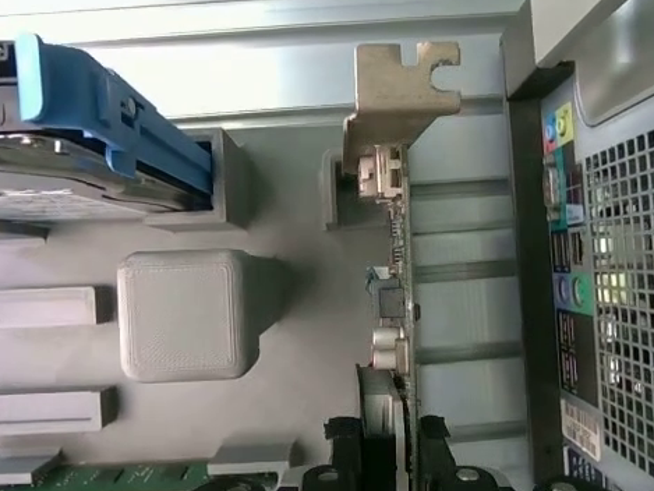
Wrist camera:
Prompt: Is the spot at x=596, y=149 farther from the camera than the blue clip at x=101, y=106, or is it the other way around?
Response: The spot at x=596, y=149

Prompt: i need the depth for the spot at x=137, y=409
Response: 10.3 inches

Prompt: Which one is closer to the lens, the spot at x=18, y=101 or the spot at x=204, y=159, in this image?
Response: The spot at x=18, y=101

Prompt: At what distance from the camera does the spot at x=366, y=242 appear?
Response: 10.3 inches

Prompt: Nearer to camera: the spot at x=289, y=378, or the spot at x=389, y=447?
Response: The spot at x=389, y=447

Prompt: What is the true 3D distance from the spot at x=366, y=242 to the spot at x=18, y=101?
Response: 6.9 inches

